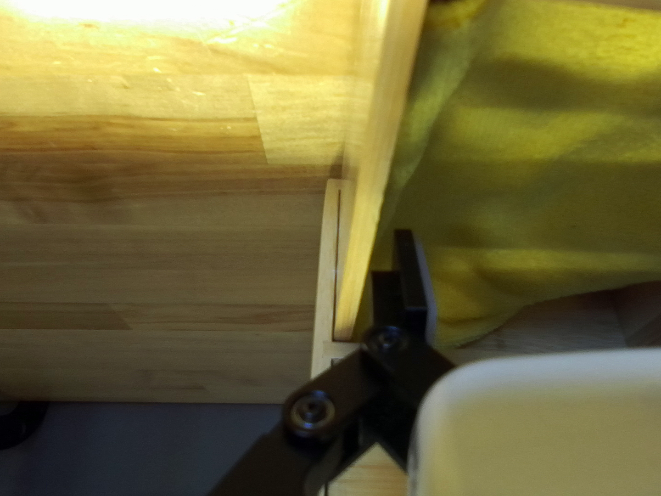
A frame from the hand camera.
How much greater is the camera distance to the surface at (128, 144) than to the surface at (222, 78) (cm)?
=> 3.0 cm
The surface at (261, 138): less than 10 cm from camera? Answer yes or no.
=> No
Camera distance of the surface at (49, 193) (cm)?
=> 23.9 cm
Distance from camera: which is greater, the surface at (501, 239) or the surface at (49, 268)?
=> The surface at (49, 268)
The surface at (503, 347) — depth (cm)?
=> 23.3 cm
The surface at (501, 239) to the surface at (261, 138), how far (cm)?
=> 11.0 cm
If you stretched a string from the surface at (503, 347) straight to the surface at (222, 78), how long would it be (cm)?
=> 17.4 cm
